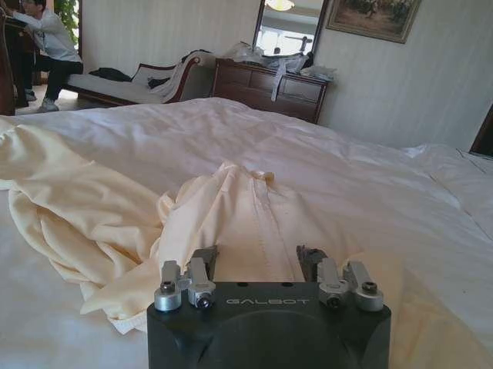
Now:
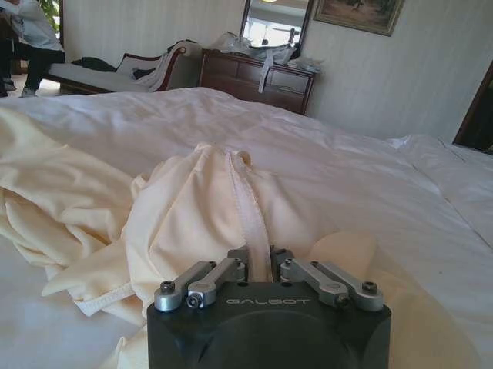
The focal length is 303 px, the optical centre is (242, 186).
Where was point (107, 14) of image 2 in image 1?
[123, 26]
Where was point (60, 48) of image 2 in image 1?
[78, 59]
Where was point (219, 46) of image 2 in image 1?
[233, 56]
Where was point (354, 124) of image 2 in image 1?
[368, 132]
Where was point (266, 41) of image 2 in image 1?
[278, 50]
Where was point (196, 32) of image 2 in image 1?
[209, 42]
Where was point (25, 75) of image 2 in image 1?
[45, 86]
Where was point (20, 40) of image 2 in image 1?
[41, 52]
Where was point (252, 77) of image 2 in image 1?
[265, 85]
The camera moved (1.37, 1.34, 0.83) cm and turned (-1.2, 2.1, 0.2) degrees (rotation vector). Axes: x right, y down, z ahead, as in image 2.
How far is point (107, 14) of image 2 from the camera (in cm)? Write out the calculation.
Same point in image 1: (123, 26)
Lens distortion: small
Corrected for the turn = (123, 26) rotated by (1.2, -2.1, -0.2) degrees = (108, 16)
Disparity in y = 16 - 14 = 2 px, too small to triangulate
Depth ≈ 370.3 cm
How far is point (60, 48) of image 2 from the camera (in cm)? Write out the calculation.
Same point in image 1: (78, 59)
Lens distortion: small
Corrected for the turn = (78, 59) rotated by (1.2, -2.1, -0.2) degrees = (61, 49)
Disparity in x = 61 - 60 = 1 px, too small to triangulate
Depth ≈ 339.4 cm
